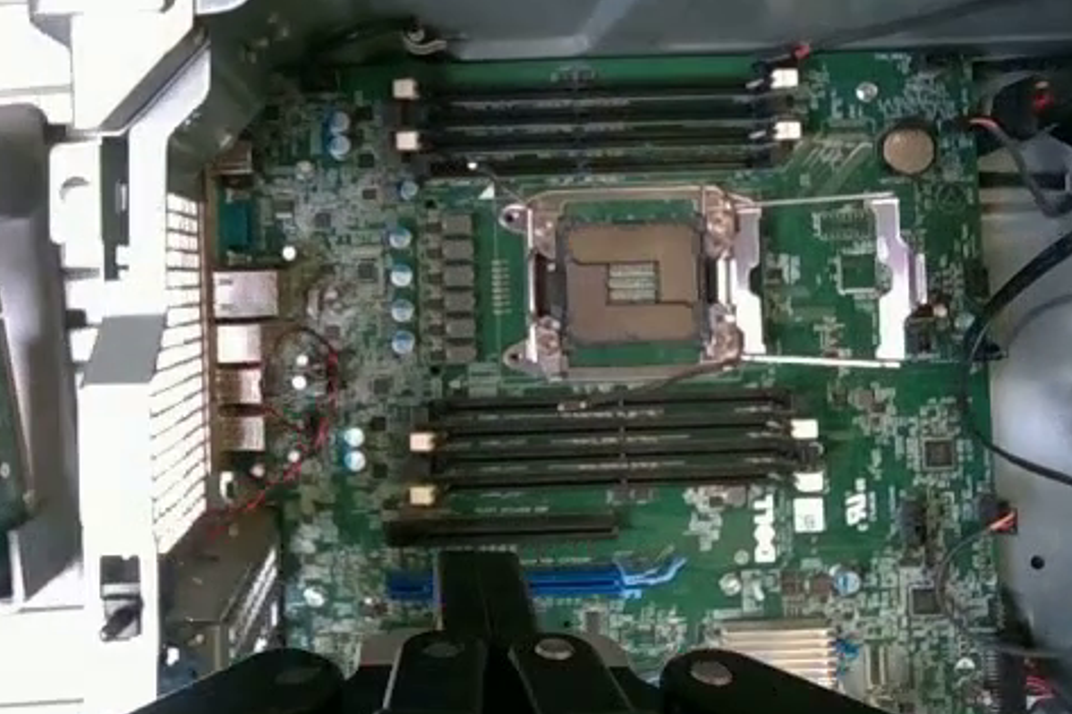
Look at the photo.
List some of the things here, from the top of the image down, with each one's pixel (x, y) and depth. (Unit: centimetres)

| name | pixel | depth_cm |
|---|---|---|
| red and black wire | [302, 436] | 35.7 |
| silver heatsink | [803, 649] | 34.7 |

